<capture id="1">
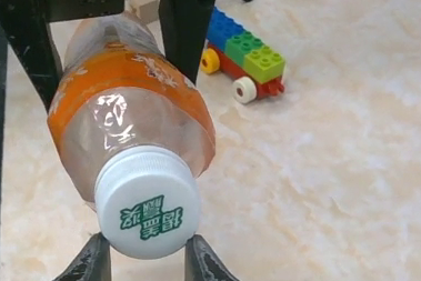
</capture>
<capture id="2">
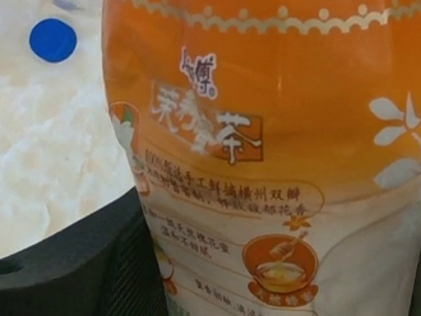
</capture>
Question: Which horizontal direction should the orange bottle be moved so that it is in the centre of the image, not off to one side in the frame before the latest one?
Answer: Right

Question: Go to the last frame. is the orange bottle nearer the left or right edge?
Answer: Right

